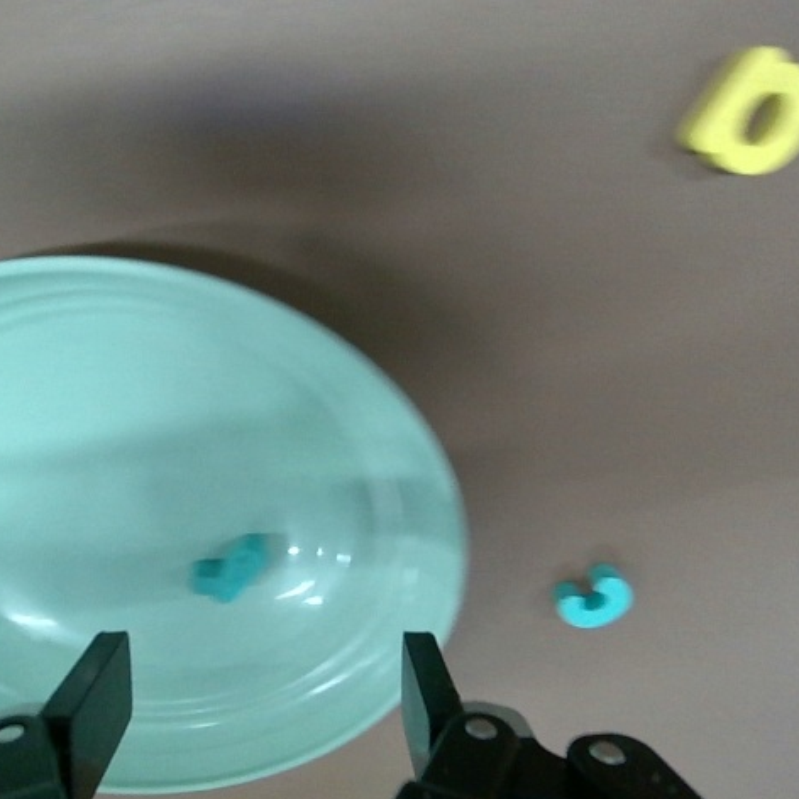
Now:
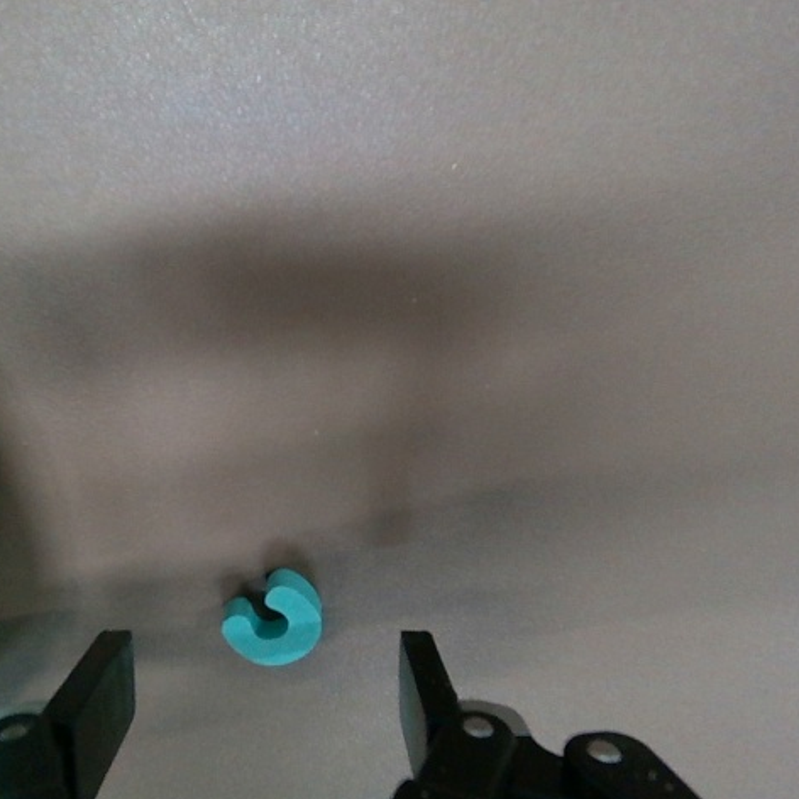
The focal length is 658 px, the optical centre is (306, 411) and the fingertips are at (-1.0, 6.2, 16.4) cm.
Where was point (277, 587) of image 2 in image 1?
[598, 576]
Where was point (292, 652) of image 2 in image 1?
[612, 615]
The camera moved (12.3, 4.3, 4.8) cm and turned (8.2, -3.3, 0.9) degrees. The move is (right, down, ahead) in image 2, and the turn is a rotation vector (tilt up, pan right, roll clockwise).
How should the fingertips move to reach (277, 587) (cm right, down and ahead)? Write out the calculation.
In image 1: (598, 576)
Lens distortion: small
Corrected for the turn = (598, 576) rotated by (-8.2, 3.3, -0.9) degrees = (664, 682)
Disparity in x = 664 - 277 = 387 px
Pixels from centre = 664 - 306 = 358 px
Depth = (focal length * move right - pixels from centre * move ahead) / disparity = (658 * 12.3 - 358 * 4.8) / 387 = (8093.4 - 1718.4) / 387 = 6375 / 387 = 16.5 cm
Right of the camera = (x - centre x) * depth / focal length = (277 - 306) * 16.5 / 658 = -0.7 cm
Down from the camera = (y - centre y) * depth / focal length = (587 - 411) * 16.5 / 658 = 4.4 cm
Offset = (right, down, depth) - fingertips = (-0.7, 4.4, 16.5) - (-1.0, 6.2, 16.4) = (0.3, -1.8, 0.1) cm
Between the fingers? maybe
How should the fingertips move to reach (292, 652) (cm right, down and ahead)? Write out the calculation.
In image 1: (612, 615)
Lens distortion: small
Corrected for the turn = (612, 615) rotated by (-8.2, 3.3, -0.9) degrees = (683, 726)
Disparity in x = 683 - 292 = 391 px
Pixels from centre = 683 - 306 = 377 px
Depth = (focal length * move right - pixels from centre * move ahead) / disparity = (658 * 12.3 - 377 * 4.8) / 391 = (8093.4 - 1809.6) / 391 = 6283.8 / 391 = 16.1 cm
Right of the camera = (x - centre x) * depth / focal length = (292 - 306) * 16.1 / 658 = -0.3 cm
Down from the camera = (y - centre y) * depth / focal length = (652 - 411) * 16.1 / 658 = 5.9 cm
Offset = (right, down, depth) - fingertips = (-0.3, 5.9, 16.1) - (-1.0, 6.2, 16.4) = (0.7, -0.3, -0.3) cm
Between the fingers? yes
